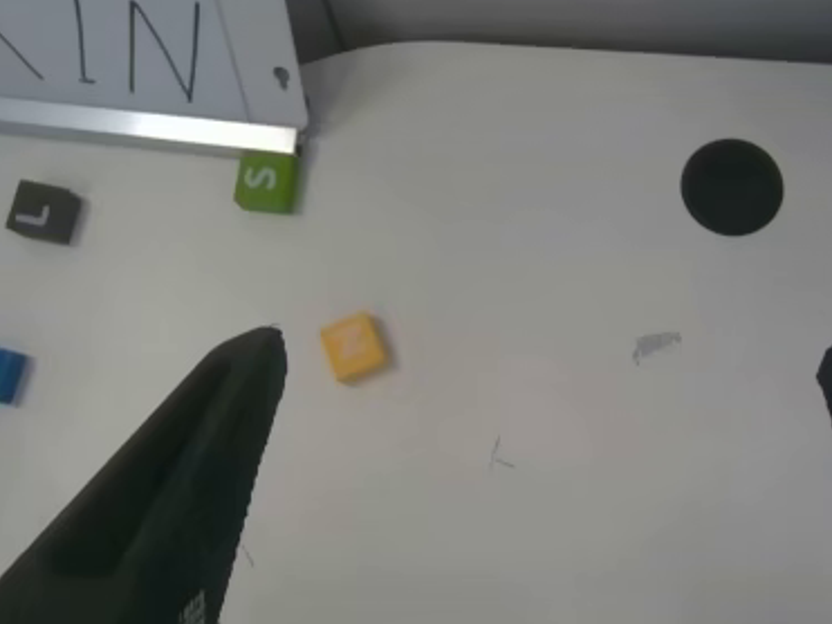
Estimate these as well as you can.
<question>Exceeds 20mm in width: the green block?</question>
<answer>Yes</answer>
